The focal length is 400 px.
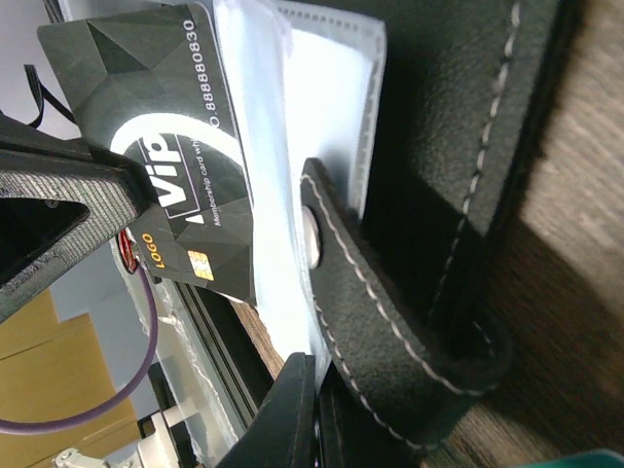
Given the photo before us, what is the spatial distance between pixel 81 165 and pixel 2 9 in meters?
0.507

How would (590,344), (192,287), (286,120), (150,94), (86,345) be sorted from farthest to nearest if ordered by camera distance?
(86,345)
(192,287)
(150,94)
(286,120)
(590,344)

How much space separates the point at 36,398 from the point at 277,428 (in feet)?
12.115

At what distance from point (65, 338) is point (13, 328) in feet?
1.390

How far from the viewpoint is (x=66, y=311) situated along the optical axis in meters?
3.309

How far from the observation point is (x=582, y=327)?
4.5 centimetres

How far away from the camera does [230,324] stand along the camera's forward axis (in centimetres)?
20.9

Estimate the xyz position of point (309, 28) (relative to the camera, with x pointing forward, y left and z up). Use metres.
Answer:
(0.061, 0.000, 0.032)

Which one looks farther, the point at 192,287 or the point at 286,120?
the point at 192,287

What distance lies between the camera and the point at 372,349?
0.055 metres

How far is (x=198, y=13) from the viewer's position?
0.273 feet

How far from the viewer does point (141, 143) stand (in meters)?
0.113

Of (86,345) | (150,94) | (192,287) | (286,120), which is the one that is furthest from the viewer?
(86,345)

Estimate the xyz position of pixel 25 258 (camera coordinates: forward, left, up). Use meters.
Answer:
(0.141, 0.102, -0.009)

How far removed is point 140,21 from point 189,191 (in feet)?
0.142

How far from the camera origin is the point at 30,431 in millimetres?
254

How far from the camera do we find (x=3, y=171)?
114 millimetres

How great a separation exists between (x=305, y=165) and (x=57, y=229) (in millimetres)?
133

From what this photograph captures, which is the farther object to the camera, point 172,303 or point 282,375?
point 172,303

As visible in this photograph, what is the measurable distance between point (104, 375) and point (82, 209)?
3.476 m

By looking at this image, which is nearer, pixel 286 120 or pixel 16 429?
pixel 286 120

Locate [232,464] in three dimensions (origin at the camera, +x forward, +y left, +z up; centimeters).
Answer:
(5.2, 1.0, -3.0)

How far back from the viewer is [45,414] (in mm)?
2870
